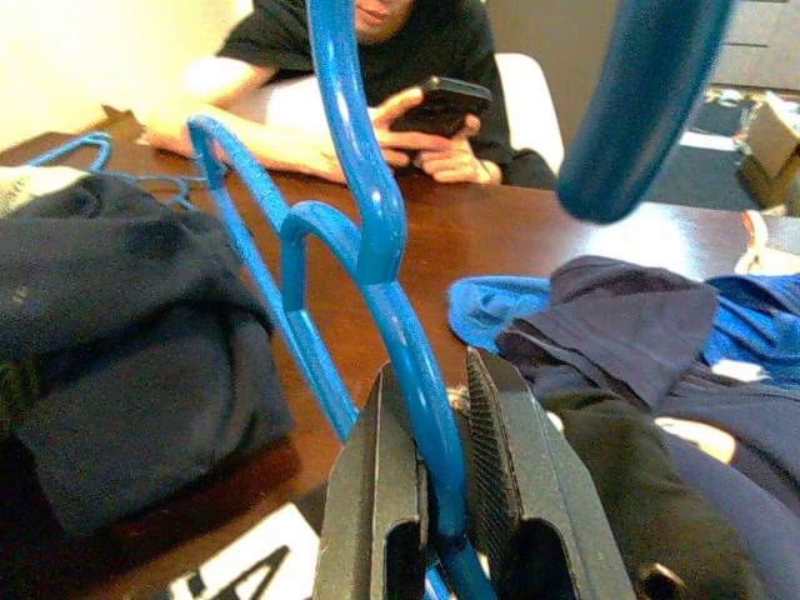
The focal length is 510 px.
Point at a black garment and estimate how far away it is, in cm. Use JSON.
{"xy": [138, 318], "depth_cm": 22.3}
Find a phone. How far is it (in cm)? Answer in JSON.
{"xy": [451, 99], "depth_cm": 50.8}
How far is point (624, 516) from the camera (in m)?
0.166
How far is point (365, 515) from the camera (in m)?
0.066
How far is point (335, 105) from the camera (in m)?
0.069
